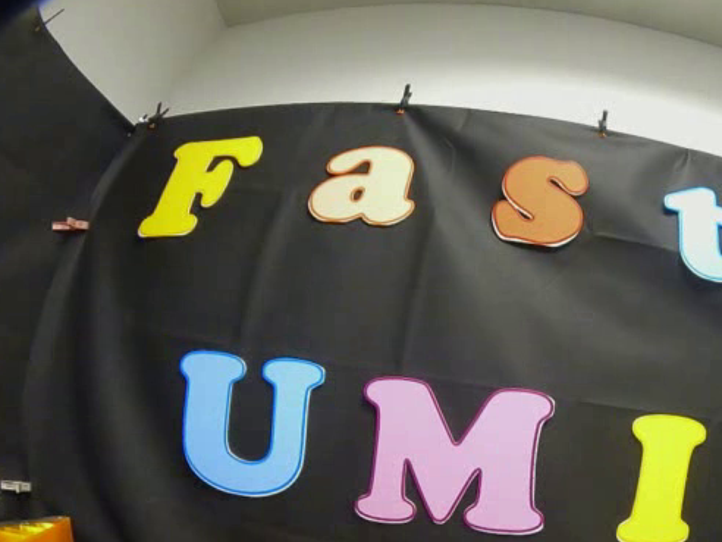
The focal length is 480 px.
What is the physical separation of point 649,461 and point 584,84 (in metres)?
1.497

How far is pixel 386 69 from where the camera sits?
5.510ft

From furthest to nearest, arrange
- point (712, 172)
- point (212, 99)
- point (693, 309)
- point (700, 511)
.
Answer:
point (212, 99), point (712, 172), point (693, 309), point (700, 511)

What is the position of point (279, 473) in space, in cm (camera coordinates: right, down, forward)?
(-19.3, 43.9, 88.1)

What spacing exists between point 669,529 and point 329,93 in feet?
5.949

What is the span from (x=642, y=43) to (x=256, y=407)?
7.179 ft

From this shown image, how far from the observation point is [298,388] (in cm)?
95.0

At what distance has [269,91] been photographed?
1728mm

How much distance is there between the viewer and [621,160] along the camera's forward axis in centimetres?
111.2

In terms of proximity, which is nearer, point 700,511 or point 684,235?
point 700,511

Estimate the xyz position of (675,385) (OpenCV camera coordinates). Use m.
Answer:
(0.646, 0.254, 0.792)

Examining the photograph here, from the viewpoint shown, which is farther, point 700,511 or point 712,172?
point 712,172

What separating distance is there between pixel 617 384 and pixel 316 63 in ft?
5.672

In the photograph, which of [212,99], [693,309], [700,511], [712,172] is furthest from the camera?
[212,99]

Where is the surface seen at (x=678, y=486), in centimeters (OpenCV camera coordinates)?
(62.1, 48.4, 69.3)

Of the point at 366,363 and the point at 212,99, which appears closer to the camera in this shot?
the point at 366,363

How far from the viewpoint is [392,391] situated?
911 millimetres

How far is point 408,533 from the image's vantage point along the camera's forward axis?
784mm

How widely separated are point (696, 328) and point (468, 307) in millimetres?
518

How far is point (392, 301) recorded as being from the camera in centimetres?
100.3

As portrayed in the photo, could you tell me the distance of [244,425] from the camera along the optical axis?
3.090 feet

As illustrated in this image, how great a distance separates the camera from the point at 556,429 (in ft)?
2.659

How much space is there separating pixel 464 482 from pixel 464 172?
813mm
